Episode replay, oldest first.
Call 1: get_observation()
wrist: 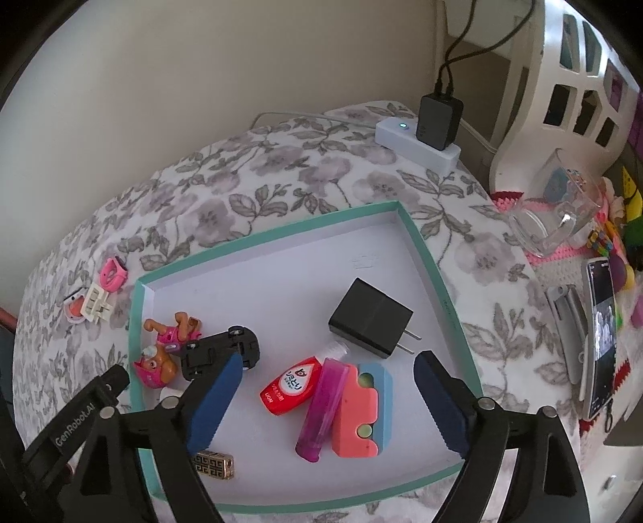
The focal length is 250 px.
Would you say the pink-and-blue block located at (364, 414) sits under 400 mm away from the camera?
yes
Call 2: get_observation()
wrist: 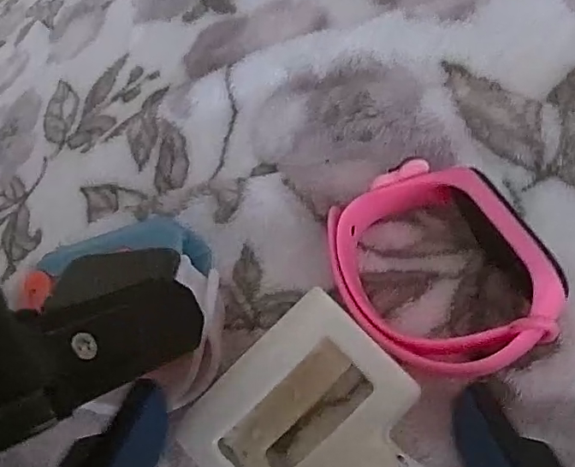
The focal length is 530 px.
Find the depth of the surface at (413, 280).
Maybe 141 mm.
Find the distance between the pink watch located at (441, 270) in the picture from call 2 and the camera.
Roughly 139 mm from the viewpoint.
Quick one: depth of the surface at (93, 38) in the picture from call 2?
Its depth is about 272 mm.
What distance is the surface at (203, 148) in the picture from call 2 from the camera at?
Looks like 191 mm.
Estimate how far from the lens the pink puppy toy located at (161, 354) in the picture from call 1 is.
Maybe 178 mm.
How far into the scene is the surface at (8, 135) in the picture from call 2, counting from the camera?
Maybe 268 mm.
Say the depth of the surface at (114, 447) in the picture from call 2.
Maybe 89 mm.
